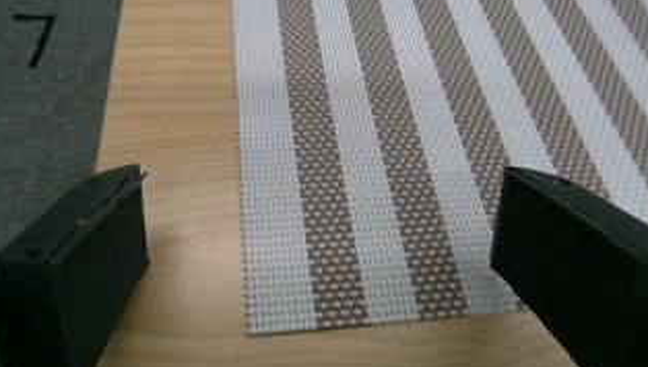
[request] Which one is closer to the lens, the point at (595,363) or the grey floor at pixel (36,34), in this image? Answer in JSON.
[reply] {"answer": "point at (595,363)"}
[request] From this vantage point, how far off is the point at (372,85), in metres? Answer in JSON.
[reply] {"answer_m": 0.130}
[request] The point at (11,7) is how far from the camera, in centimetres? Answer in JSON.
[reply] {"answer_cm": 95.6}
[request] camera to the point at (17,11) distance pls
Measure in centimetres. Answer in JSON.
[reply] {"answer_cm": 95.2}
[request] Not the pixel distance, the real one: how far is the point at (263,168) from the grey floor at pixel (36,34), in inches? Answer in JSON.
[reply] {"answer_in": 42.6}
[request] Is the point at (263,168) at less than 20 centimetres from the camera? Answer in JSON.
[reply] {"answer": true}
